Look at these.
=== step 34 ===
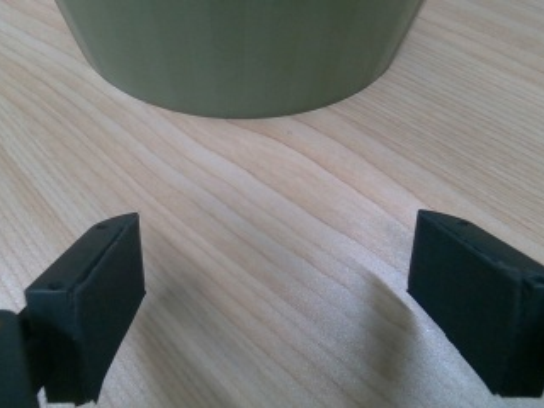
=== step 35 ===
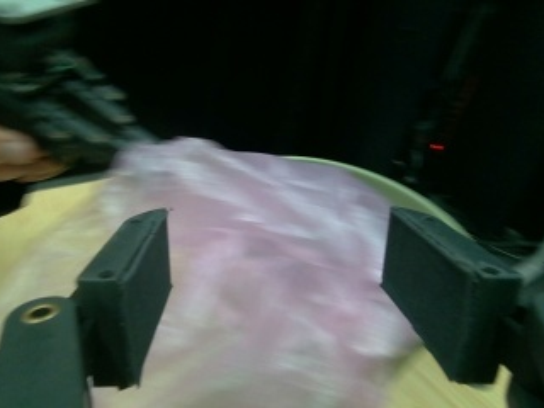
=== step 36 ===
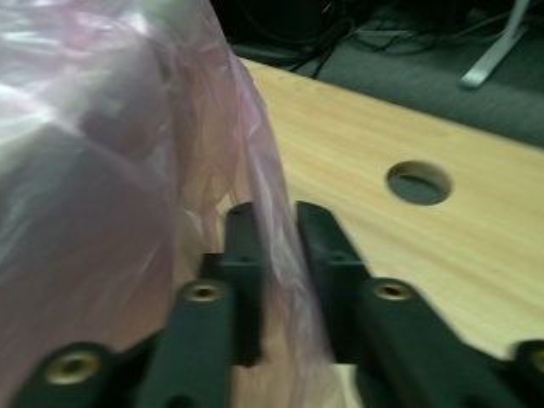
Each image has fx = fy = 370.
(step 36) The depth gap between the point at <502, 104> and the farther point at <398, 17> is 466 mm.
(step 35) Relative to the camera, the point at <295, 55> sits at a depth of 1525 mm.
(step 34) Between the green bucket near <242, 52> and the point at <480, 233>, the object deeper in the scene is the green bucket near <242, 52>.
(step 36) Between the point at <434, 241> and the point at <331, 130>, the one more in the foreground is the point at <434, 241>.
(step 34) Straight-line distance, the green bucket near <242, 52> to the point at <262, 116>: 31 mm.
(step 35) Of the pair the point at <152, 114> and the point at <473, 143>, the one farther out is the point at <473, 143>.
